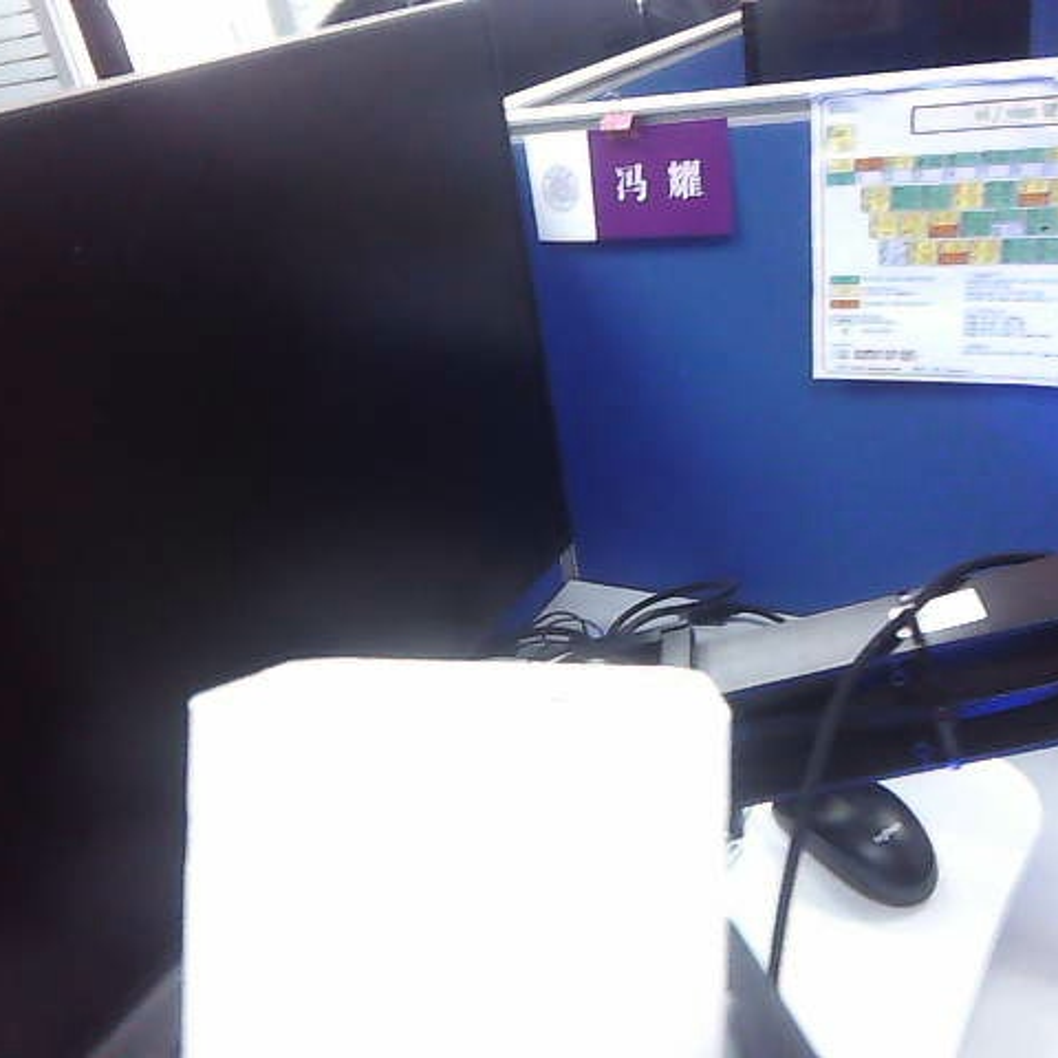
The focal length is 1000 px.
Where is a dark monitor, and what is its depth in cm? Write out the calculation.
Pixel: (799, 38)
Opposite edges: (746, 41), (1028, 41)
Size in the image = 1028 - 746 = 282 px
True size ~ 28.5 cm
Depth = focal length * true size / size in the image = 1000 * 28.5 / 282 = 101.1 cm
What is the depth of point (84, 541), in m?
0.384
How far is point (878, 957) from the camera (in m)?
0.564
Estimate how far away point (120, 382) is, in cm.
39.0
